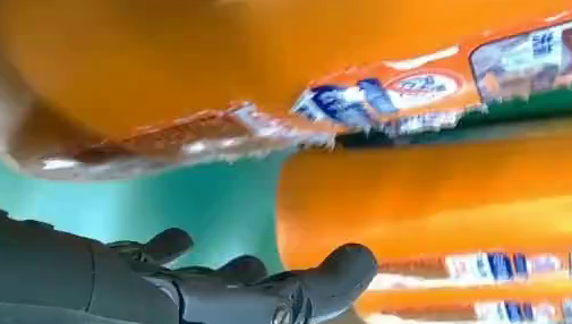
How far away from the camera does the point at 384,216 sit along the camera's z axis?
229 millimetres

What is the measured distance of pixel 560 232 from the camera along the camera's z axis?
0.213 meters

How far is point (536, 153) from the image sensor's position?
8.49 inches

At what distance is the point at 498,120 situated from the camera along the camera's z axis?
245 mm

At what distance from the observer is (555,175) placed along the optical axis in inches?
8.29

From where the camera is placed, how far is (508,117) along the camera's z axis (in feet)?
0.802

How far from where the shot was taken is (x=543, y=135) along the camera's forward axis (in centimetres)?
22.0

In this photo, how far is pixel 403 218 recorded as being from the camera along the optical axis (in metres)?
0.227
